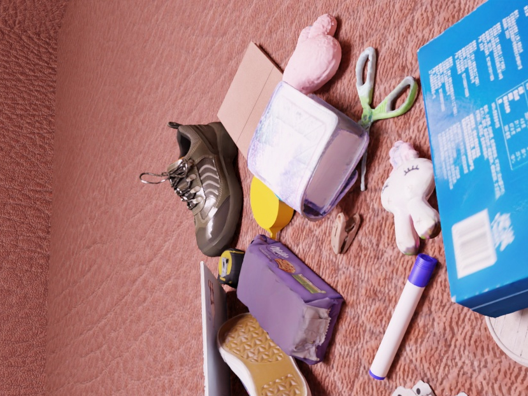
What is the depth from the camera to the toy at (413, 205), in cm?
58.9
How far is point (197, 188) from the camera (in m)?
0.901
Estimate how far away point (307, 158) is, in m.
0.676
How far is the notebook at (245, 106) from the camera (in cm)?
90.7
